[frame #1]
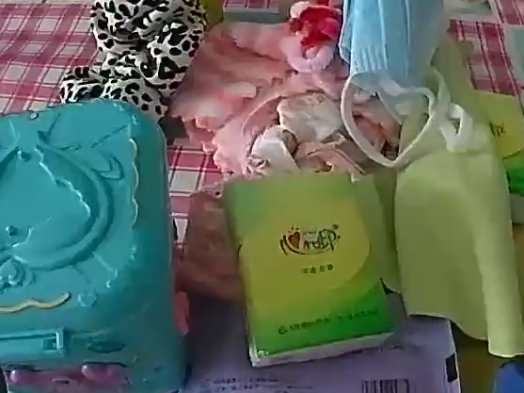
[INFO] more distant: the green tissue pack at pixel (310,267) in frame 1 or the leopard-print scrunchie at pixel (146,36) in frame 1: The leopard-print scrunchie.
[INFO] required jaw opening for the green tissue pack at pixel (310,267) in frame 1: 2 inches.
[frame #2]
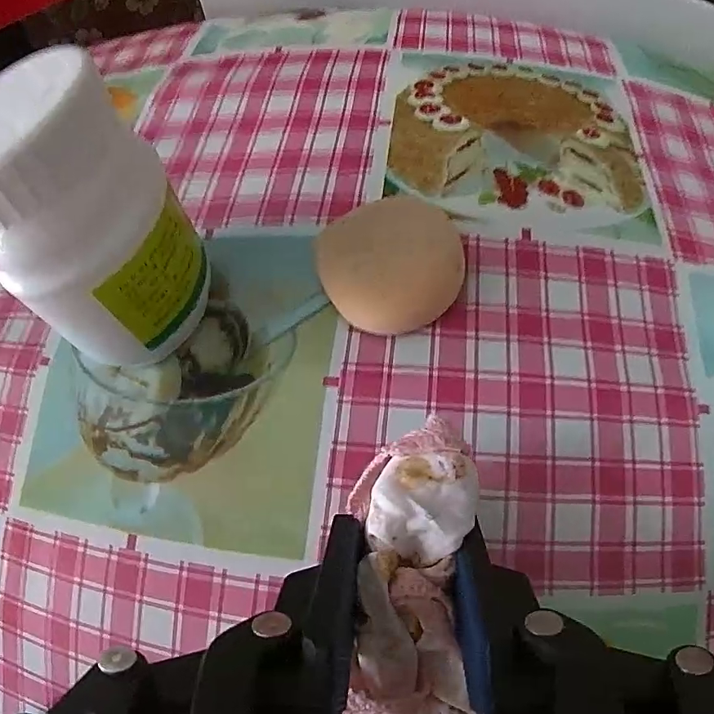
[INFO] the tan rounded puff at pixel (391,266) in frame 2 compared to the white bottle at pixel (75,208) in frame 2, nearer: The white bottle.
